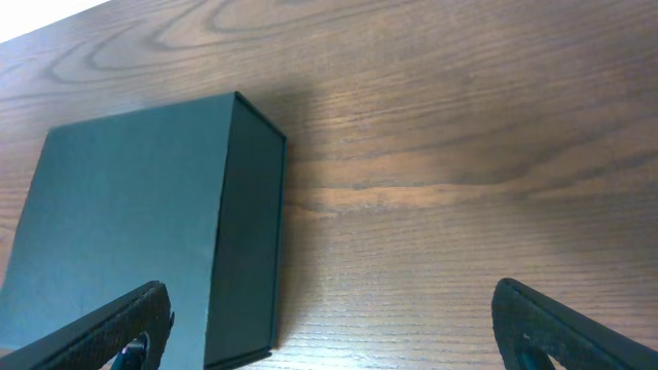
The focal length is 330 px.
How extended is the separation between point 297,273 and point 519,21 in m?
0.270

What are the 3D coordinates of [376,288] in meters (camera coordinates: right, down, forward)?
(0.038, 0.077, 0.246)

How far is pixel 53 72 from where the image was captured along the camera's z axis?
1.592ft

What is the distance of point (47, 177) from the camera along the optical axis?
280mm

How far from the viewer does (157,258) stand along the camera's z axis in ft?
0.707

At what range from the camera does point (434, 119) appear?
0.872 ft

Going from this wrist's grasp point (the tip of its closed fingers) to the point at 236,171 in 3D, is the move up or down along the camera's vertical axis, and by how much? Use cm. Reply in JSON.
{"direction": "up", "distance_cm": 4.3}

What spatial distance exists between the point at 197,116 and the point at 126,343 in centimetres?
19.1

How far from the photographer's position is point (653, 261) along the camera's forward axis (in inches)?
7.71

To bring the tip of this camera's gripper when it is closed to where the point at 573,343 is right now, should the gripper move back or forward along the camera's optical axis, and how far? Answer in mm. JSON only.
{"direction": "back", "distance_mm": 30}

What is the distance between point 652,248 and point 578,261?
3.9cm

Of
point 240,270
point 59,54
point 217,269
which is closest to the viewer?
point 217,269

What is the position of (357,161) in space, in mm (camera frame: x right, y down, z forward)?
(26, -18, 279)

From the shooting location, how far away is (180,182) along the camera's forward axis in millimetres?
227

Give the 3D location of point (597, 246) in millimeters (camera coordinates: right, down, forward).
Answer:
(170, 39, 207)

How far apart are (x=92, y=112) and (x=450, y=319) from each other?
0.471 metres

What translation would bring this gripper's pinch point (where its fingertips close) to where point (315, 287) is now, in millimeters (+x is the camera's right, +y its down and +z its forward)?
(-8, 47, 167)

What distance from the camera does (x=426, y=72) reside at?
280 millimetres

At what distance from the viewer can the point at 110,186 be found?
250mm

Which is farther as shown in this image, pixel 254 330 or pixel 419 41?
pixel 419 41

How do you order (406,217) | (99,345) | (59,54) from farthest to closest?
1. (59,54)
2. (406,217)
3. (99,345)

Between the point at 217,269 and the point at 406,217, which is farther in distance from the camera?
the point at 406,217

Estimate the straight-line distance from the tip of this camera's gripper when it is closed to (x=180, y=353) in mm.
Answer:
143

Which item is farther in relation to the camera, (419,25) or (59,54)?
(59,54)

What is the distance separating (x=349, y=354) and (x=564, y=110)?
0.232 m

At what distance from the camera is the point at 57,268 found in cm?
24.5

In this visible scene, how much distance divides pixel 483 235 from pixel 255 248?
6.42 inches
